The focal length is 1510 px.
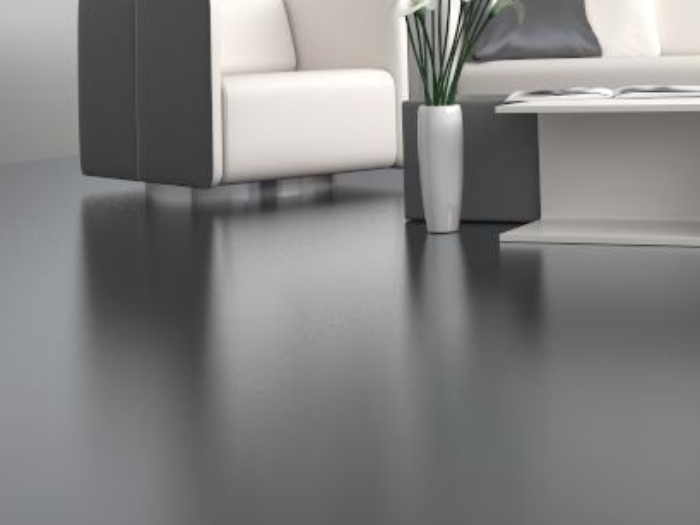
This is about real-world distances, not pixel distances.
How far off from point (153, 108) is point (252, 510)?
10.7ft

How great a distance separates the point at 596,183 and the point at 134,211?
58.2 inches

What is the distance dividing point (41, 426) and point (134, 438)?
0.52 feet

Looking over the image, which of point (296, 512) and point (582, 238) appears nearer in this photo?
point (296, 512)

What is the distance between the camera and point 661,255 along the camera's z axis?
326cm

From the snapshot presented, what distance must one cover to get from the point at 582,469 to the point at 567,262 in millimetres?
1501

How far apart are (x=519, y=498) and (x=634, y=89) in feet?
7.54

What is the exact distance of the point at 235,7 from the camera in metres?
5.27

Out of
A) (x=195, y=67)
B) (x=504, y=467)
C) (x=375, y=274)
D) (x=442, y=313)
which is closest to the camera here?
(x=504, y=467)

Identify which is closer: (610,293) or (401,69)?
(610,293)

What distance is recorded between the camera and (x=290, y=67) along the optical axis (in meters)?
5.37

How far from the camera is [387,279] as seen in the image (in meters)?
3.12

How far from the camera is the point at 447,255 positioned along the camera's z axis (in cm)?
341

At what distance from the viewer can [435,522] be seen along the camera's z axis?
161 cm

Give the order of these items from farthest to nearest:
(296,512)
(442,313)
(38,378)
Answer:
1. (442,313)
2. (38,378)
3. (296,512)

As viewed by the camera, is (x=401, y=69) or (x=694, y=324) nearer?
(x=694, y=324)

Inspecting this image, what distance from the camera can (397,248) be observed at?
3547 mm

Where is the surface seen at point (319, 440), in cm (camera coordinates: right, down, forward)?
(-3, 21, 195)

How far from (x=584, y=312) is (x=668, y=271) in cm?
45

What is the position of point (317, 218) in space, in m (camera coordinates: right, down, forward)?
(-0.09, -0.12, 4.20)

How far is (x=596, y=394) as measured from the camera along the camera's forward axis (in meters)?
2.10

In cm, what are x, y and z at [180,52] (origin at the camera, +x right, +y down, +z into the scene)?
(-52, -64, 465)

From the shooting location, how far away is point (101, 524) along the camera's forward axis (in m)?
1.67
